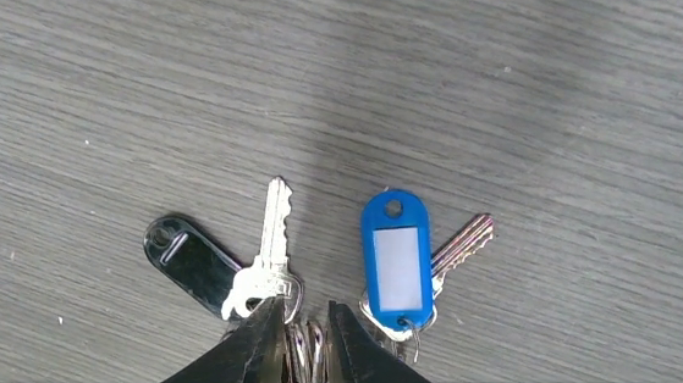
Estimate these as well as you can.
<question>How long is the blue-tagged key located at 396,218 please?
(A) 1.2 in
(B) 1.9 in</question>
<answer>B</answer>
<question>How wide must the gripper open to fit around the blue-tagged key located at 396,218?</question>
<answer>0.9 in</answer>
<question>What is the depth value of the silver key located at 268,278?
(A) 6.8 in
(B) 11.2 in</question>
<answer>A</answer>
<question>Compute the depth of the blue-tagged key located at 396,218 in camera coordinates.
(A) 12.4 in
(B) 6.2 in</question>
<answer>B</answer>
